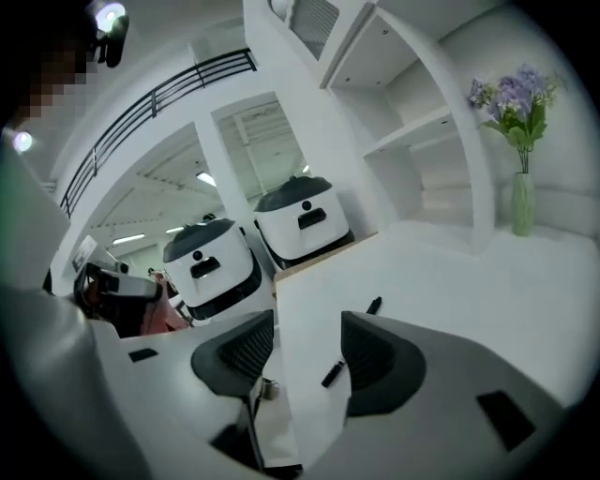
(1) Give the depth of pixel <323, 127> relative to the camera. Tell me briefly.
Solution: Pixel <323, 127> appears at a camera distance of 837 mm.
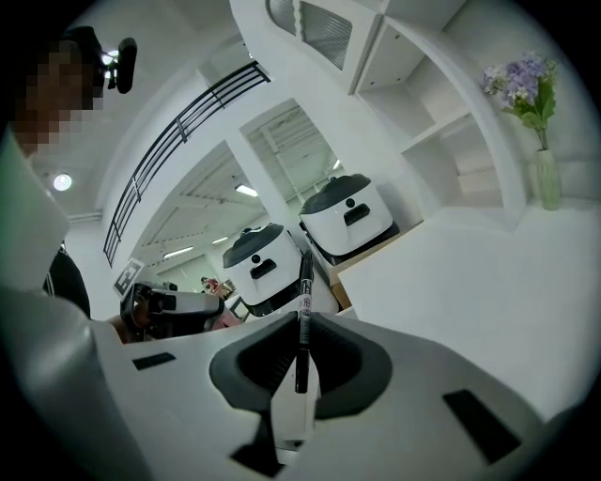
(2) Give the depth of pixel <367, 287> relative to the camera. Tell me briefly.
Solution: Pixel <367, 287> appears at a camera distance of 312 mm.
